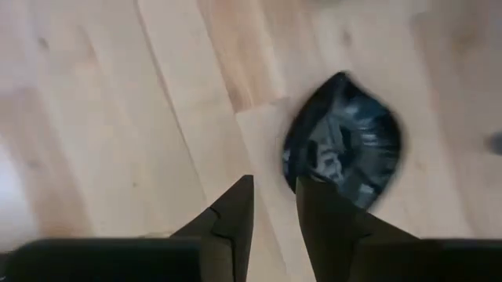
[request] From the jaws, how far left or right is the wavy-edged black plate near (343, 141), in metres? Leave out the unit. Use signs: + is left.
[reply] -0.051
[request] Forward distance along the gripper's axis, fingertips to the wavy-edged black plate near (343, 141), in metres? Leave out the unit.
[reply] 0.068
